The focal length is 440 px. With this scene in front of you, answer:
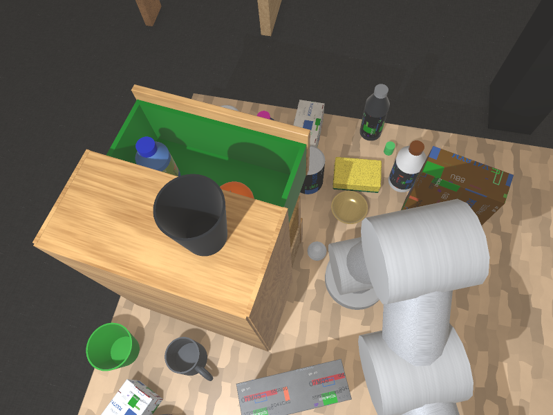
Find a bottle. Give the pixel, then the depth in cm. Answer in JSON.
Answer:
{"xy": [407, 167], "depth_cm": 95.6}

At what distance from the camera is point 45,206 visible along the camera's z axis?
201.7 cm

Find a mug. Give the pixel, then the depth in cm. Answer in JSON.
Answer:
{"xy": [186, 357], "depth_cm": 92.9}

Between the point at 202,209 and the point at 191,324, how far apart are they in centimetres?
44.5

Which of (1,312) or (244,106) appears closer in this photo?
(244,106)

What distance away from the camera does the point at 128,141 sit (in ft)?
2.376

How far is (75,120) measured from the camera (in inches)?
86.67

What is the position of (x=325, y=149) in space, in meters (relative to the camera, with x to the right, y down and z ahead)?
(0.123, -0.146, 1.116)

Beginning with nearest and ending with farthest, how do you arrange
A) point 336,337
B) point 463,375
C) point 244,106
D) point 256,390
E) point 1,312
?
point 463,375 → point 256,390 → point 336,337 → point 244,106 → point 1,312

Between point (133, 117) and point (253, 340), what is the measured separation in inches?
17.30

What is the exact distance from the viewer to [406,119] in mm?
2106

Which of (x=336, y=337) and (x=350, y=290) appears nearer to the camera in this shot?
(x=350, y=290)

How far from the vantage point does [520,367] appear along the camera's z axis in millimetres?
892

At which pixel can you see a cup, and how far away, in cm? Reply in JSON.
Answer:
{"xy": [111, 347], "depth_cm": 94.4}

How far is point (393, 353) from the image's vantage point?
53.3 cm

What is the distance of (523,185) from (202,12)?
2002mm

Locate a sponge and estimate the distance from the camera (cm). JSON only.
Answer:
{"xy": [357, 174], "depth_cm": 104.4}

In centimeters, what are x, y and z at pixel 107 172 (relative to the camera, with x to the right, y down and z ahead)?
(-24.5, -5.1, 63.9)

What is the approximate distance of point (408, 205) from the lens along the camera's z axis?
94.5 cm

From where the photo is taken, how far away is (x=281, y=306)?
897 millimetres

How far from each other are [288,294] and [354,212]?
249mm
